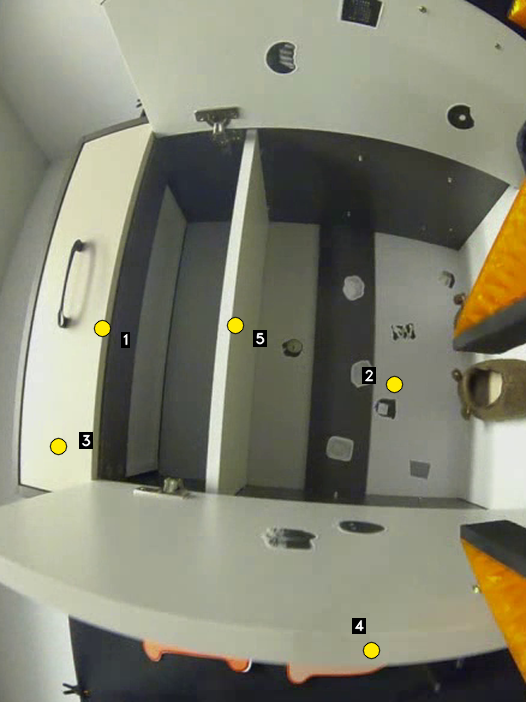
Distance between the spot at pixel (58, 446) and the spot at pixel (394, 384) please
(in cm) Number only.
59.3
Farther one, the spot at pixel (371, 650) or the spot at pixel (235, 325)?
spot at pixel (235, 325)
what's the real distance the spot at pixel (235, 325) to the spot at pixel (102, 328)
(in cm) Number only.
19.0
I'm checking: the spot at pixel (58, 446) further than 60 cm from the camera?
No
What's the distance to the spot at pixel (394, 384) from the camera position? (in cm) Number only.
61.9
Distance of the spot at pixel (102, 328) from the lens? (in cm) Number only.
44.5
